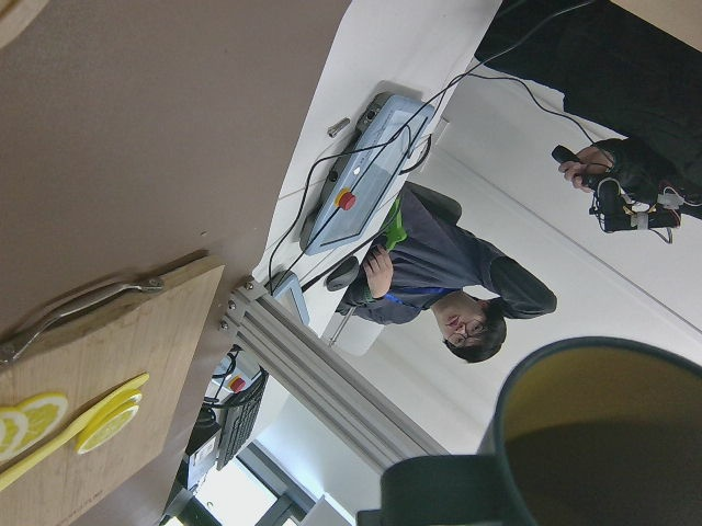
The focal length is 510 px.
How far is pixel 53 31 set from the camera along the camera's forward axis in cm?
20.7

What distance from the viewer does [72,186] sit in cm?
26.9

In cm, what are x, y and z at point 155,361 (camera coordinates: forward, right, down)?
(44.3, -17.0, 8.3)

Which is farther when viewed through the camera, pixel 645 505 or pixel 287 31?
pixel 287 31

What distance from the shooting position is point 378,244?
1506 mm

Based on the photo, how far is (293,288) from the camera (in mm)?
916

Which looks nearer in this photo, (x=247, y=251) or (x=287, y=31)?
(x=287, y=31)

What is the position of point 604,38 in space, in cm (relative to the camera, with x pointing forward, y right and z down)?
(104.5, 52.0, -46.8)

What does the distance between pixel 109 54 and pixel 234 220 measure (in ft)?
0.673

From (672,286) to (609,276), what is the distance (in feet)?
0.791

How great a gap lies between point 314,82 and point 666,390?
31.9cm

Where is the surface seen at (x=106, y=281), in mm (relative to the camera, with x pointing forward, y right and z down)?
(345, -165, 10)

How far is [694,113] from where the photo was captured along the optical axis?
1024 millimetres

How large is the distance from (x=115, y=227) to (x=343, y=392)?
0.835ft

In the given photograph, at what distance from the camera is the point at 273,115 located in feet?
1.237

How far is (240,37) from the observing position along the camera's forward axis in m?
0.297

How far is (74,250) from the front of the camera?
0.301m

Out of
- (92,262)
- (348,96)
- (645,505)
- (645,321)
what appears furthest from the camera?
(645,321)

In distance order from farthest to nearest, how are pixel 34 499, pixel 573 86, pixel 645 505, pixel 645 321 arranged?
pixel 645 321 > pixel 573 86 > pixel 34 499 > pixel 645 505

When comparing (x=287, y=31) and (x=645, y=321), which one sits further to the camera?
(x=645, y=321)

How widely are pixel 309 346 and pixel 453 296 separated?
4.328 ft

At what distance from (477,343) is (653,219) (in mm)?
903

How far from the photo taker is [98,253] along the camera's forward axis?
0.320m
